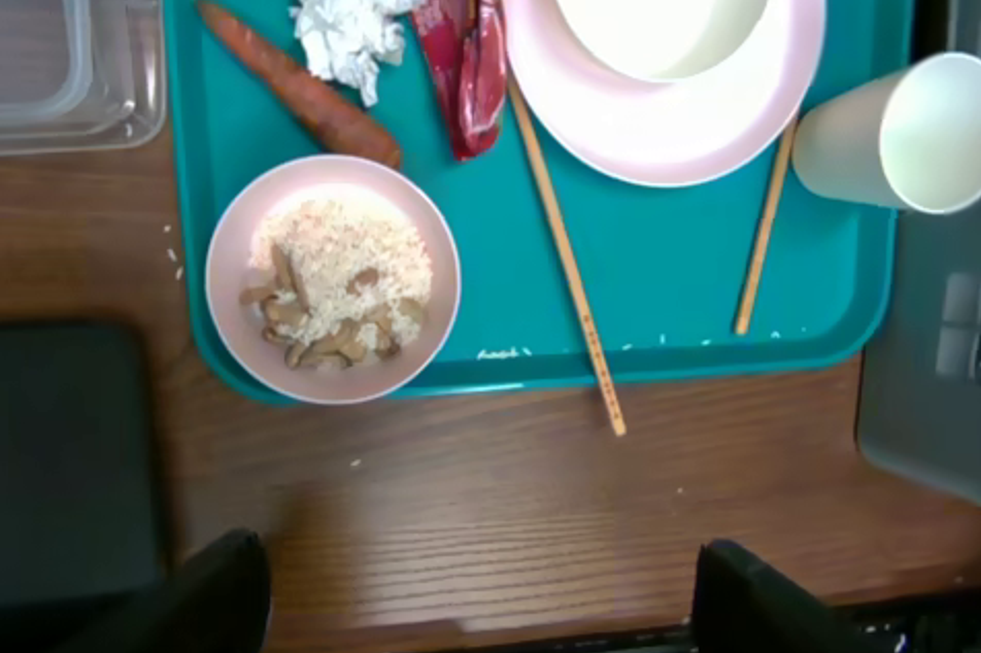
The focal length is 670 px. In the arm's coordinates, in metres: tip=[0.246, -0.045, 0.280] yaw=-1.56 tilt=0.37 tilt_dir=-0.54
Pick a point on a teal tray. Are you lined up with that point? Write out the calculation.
Teal tray: at (689, 347)
Spot straight below the gripper: (382, 322)
Offset right in the image ~ 0.187 m
Offset up in the image ~ -0.022 m
Image right, in the arm's axes = (cos(yaw), sin(yaw)) = (cos(-1.56), sin(-1.56)) = (0.011, -1.000)
Image up, in the arm's axes = (-sin(yaw), cos(yaw)) = (1.000, 0.011)
Move = offset right * image right + offset up * image up = 0.187 * (0.011, -1.000) + (-0.022) * (1.000, 0.011) = (-0.020, -0.187) m
Target = tip + move = (0.246, -0.045) + (-0.020, -0.187) = (0.226, -0.232) m
Length of the move = sqrt((-0.020)**2 + (-0.187)**2) = 0.188 m
Lined up (within 0.02 m)? 0.188 >= 0.02, so no
